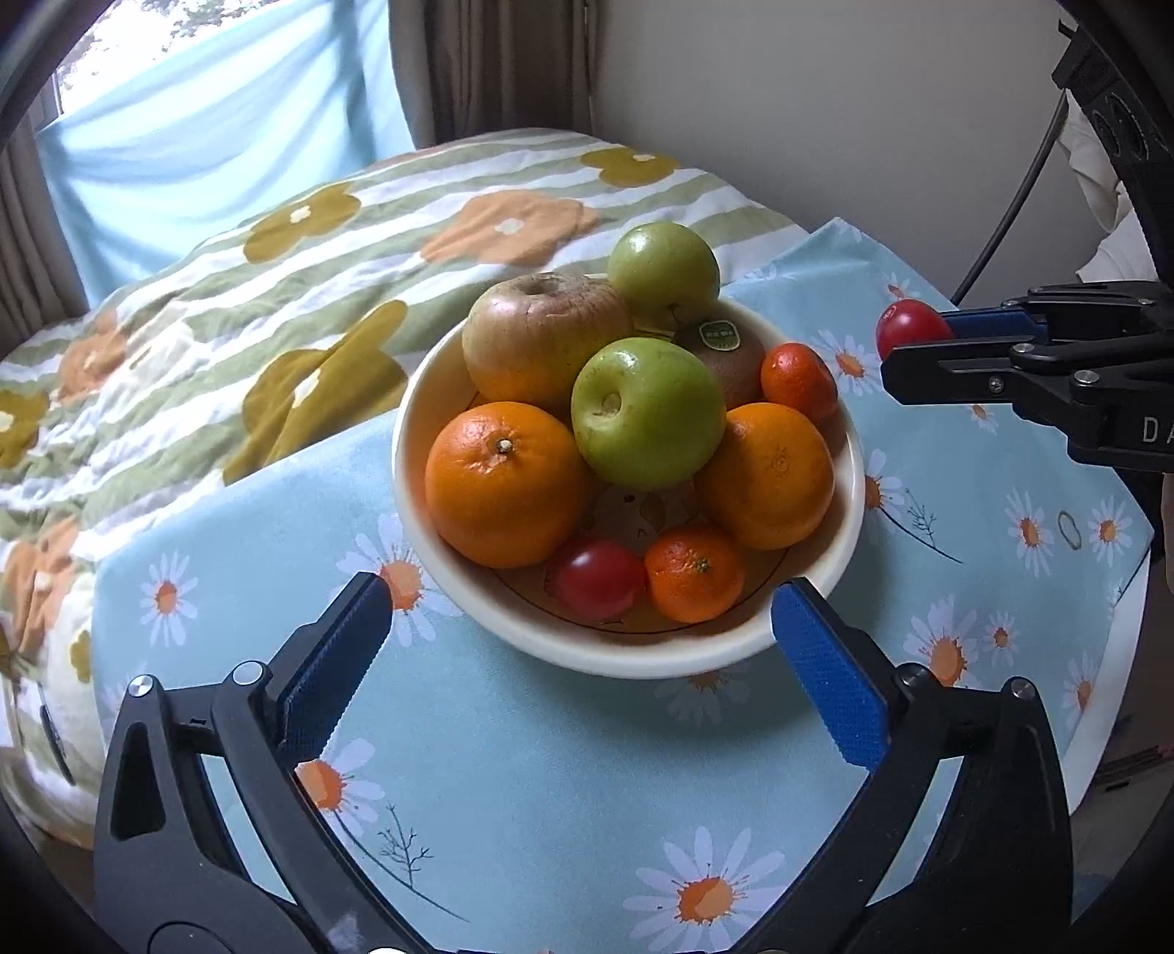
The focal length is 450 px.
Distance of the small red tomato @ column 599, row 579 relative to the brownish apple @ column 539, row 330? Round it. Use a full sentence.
The real-world distance between the brownish apple and the small red tomato is approximately 9 cm.
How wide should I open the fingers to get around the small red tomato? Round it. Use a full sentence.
Width-wise, the small red tomato comes in at 3 cm.
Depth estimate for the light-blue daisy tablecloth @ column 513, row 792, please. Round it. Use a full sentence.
From the lens, the light-blue daisy tablecloth is about 13 cm away.
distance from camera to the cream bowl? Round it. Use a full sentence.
Seen from the camera, the cream bowl lies at a depth of 17 cm.
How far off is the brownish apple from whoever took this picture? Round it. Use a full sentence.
The distance between the lens and the brownish apple is 16 cm.
